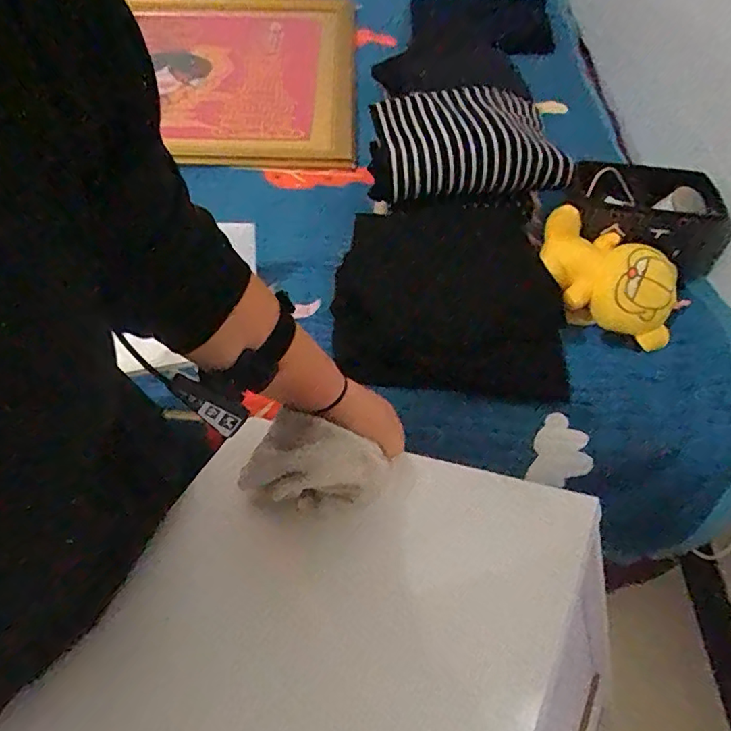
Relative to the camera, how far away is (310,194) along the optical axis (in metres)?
0.95

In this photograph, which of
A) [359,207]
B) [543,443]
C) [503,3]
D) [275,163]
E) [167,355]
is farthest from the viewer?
[503,3]

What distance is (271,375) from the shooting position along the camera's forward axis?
0.42 m

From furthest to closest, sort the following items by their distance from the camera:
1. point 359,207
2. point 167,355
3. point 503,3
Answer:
point 503,3 → point 359,207 → point 167,355

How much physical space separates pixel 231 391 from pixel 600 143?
41.46 inches

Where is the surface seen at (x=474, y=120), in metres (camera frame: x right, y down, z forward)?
(0.157, -0.352, 0.774)

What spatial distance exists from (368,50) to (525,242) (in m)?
0.77

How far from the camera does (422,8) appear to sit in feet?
4.62

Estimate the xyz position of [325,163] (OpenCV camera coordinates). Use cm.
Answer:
(-7.5, -37.4, 99.5)

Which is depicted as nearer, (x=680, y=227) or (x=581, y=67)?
(x=680, y=227)

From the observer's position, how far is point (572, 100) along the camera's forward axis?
3.939 feet

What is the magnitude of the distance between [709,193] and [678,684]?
79.5cm

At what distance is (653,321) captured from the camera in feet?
2.31

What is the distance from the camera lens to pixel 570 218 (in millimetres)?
741

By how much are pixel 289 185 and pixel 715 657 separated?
1079 mm

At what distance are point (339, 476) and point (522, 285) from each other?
1.494ft

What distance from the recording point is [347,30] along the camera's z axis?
1283mm

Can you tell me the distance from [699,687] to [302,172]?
43.94 inches

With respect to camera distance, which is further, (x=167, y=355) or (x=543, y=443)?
(x=543, y=443)

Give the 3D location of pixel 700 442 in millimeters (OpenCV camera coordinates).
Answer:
(407, 94, 662)

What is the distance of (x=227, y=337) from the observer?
0.40m

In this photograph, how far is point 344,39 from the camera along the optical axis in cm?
126.9

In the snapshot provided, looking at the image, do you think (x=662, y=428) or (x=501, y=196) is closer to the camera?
(x=662, y=428)
